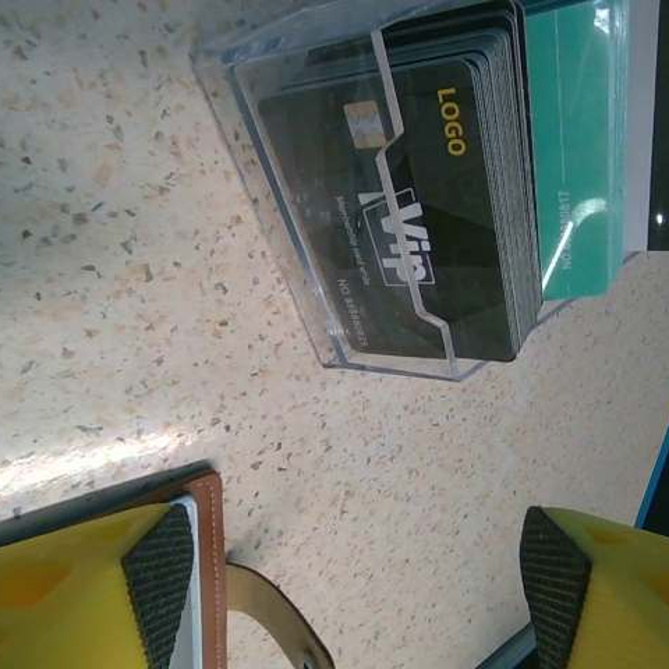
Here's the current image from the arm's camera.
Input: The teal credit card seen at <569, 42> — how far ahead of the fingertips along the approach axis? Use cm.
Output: Approximately 8.0 cm.
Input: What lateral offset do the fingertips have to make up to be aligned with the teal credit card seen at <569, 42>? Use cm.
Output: 5.0 cm right.
